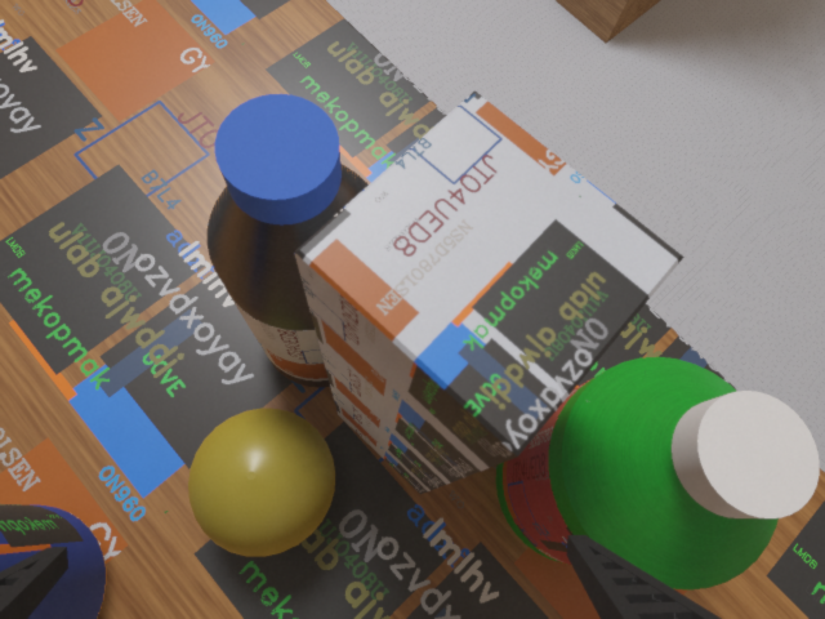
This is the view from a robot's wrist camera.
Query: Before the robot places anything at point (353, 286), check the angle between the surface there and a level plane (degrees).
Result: 1
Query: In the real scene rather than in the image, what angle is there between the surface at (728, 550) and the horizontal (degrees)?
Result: 52
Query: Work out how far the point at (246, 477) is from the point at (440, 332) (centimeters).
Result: 14.0
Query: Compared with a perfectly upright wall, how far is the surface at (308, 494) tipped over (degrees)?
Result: 42
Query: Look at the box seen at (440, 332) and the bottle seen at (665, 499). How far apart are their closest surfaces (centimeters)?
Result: 1.3
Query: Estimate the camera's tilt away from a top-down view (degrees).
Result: 19
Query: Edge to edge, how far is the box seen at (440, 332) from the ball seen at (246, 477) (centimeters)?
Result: 1.3
